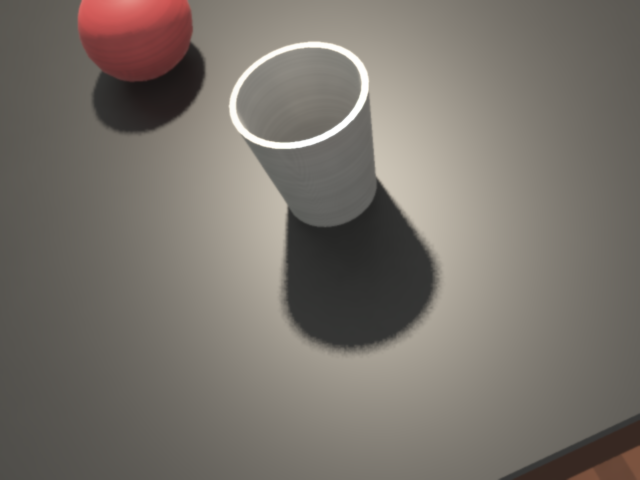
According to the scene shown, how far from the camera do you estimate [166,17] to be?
743 millimetres

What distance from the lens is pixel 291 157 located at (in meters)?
0.623

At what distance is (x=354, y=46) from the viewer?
29.99 inches

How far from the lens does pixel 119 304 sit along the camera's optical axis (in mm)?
683

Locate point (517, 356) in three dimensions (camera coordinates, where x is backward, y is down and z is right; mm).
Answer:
(-607, 56, 96)

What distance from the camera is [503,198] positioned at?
2.188ft

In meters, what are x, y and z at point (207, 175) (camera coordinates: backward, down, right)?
(-0.725, -0.037, -0.065)

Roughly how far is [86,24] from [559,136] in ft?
0.940

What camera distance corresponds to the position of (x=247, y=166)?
0.722 meters

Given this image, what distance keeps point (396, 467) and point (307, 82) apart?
214mm

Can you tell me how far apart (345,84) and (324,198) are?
6.2cm

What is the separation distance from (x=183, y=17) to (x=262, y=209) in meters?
0.138

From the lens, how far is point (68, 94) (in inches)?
31.27

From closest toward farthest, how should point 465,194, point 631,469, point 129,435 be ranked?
point 129,435
point 465,194
point 631,469

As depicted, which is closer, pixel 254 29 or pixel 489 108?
pixel 489 108

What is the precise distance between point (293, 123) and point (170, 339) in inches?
5.34

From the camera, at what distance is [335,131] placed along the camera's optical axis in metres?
0.615

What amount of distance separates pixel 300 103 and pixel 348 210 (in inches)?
2.53

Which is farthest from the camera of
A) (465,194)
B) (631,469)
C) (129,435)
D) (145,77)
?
(631,469)

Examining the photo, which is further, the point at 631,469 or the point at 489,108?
the point at 631,469

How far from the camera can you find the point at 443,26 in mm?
755

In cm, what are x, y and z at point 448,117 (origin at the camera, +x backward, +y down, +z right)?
(-71.0, -6.9, 7.3)

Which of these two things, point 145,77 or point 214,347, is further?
point 145,77
